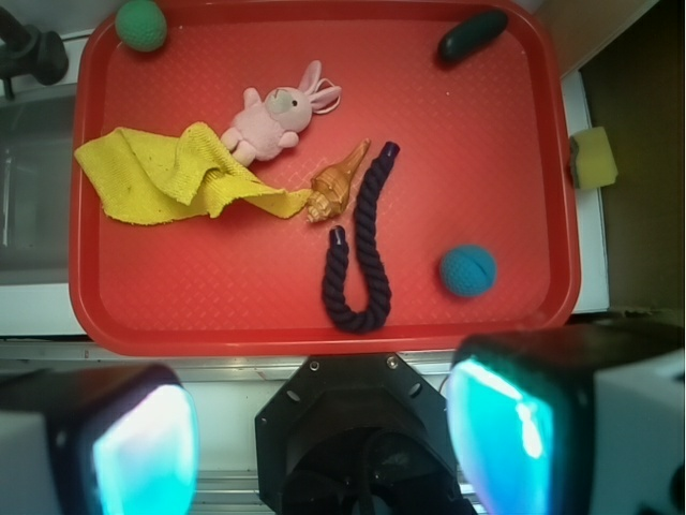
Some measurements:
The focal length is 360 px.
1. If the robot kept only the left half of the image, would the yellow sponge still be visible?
no
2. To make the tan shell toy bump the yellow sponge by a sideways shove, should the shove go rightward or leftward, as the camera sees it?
rightward
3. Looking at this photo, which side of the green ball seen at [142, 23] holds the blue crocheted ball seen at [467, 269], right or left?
right
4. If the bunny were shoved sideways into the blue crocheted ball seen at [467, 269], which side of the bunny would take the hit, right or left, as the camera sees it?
right
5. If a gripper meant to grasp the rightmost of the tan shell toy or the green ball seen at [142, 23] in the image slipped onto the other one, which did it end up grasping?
the green ball
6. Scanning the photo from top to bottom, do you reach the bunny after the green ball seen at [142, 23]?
yes
